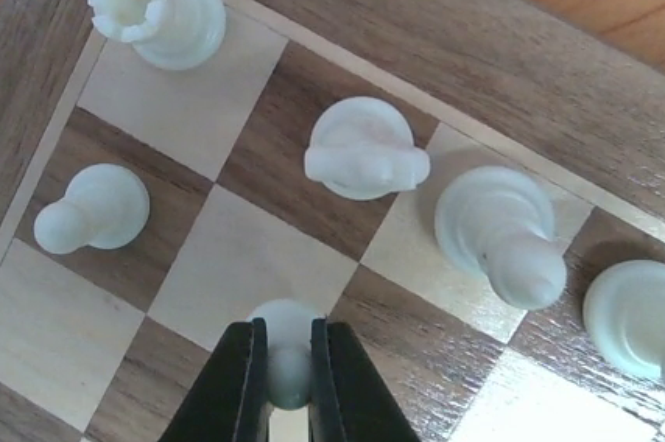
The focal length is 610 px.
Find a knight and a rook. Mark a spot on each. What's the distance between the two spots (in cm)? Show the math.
Knight: at (365, 150), depth ≈ 8.2 cm
Rook: at (156, 17), depth ≈ 8.4 cm
Difference in the image plane ≈ 3.4 cm
Depth difference = 8.4 − 8.2 = 0.2 cm
Total distance = √(difference in the image plane² + depth difference²) = √(3.4² + 0.2²) = 3.4 cm
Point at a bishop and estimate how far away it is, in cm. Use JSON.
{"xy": [503, 224], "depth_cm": 8.7}
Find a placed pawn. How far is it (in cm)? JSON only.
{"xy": [91, 212], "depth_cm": 10.1}
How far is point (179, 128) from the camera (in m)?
0.113
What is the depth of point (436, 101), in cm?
10.7
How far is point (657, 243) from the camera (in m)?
0.105
